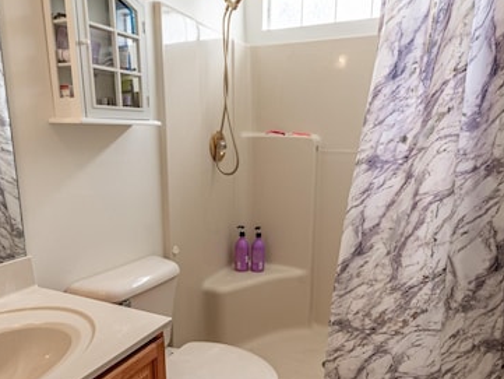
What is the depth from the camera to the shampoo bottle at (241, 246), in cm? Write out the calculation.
Edges: (241, 225), (241, 272)
Actual size across the view ≈ 28.4 cm
Size in the image = 272 - 225 = 47 px
Focal length ≈ 390 px
Distance = focal length · actual size / size in the image = 390 · 28.4 / 47 = 235.7 cm
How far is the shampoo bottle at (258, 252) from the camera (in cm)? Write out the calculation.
Edges: (258, 225), (258, 272)
Actual size across the view ≈ 28.9 cm
Size in the image = 272 - 225 = 47 px
Distance = focal length · actual size / size in the image = 390 · 28.9 / 47 = 239.8 cm
